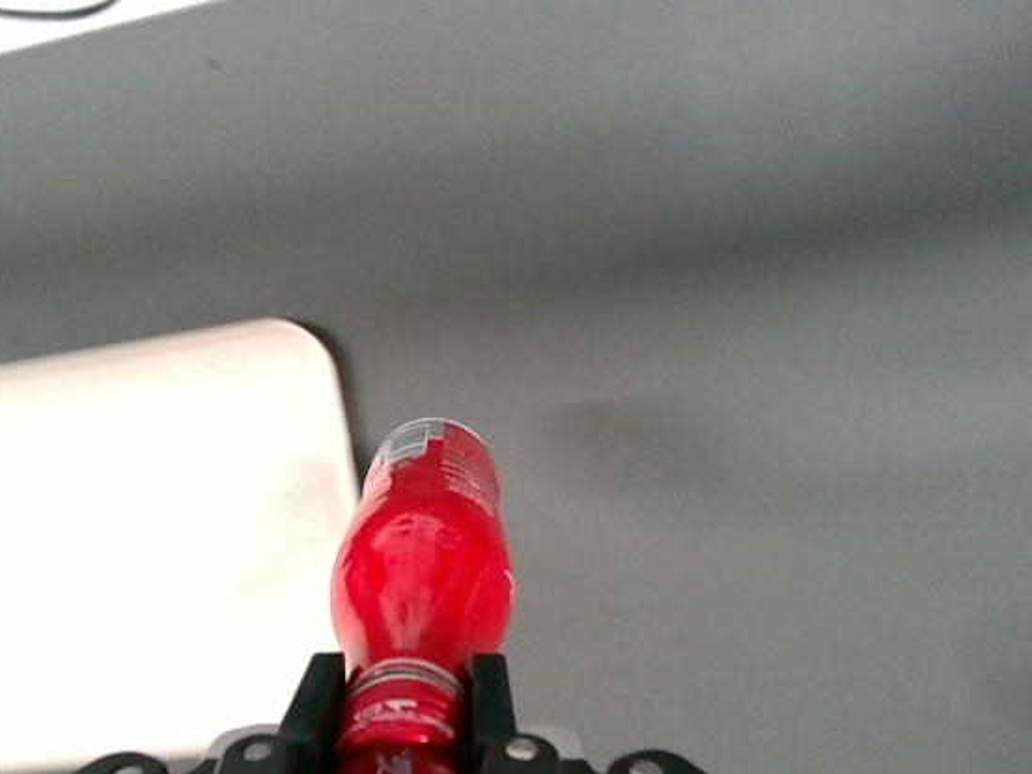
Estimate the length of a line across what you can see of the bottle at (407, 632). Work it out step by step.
Physical size ≈ 4.1 cm
Edge pixels: (334, 632), (504, 632)
Size in the image = 504 - 334 = 170 px
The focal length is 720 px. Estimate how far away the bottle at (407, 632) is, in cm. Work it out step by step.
Distance = focal length · physical size / size in the image = 720 · 4.1 / 170 = 17.4 cm
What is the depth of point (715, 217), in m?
0.393
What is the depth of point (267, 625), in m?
0.455
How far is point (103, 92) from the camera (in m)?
0.407
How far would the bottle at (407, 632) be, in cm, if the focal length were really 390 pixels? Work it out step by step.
Distance = focal length · physical size / size in the image = 390 · 4.1 / 170 = 9.4 cm
